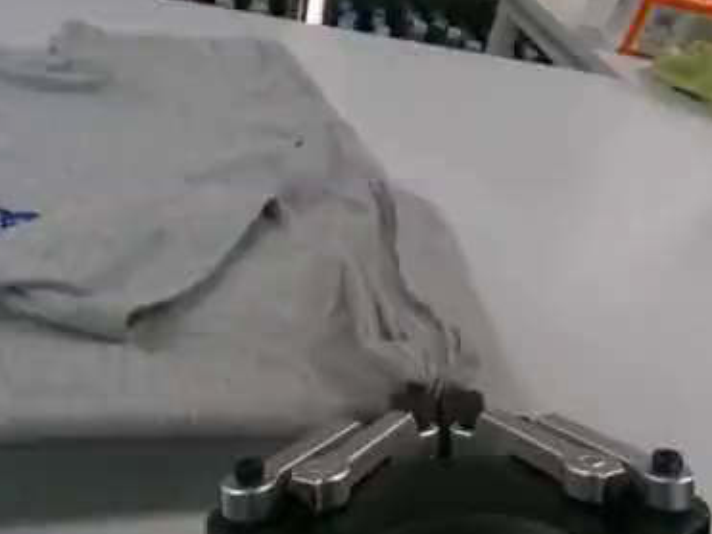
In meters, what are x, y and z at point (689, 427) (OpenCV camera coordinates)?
(0.161, 0.077, 0.287)

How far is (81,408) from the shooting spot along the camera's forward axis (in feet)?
0.759

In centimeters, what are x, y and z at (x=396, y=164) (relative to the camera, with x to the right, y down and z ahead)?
(2.9, -7.1, 43.2)

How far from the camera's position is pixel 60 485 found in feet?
0.729

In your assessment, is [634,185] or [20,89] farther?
[634,185]

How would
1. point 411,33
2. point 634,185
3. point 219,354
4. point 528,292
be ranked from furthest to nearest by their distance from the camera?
point 411,33 → point 634,185 → point 528,292 → point 219,354

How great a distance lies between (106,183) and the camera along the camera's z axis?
346 millimetres

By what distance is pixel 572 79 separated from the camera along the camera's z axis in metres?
0.669

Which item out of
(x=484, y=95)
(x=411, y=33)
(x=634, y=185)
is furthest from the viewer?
(x=411, y=33)

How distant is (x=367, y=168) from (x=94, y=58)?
0.696 feet

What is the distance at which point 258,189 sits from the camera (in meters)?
0.360

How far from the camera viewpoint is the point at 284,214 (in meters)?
0.350

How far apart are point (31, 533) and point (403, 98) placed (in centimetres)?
41.3

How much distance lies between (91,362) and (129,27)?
36.0 centimetres

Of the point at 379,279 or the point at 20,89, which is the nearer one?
the point at 379,279

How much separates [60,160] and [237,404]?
197mm

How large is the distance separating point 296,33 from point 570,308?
386 mm

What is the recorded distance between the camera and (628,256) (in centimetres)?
39.9

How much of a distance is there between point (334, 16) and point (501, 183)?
965mm

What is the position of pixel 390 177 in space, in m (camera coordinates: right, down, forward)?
(0.024, -0.059, 0.414)

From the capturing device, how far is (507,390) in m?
0.285

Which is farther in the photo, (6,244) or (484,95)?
(484,95)

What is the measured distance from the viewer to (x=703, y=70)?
0.716 meters
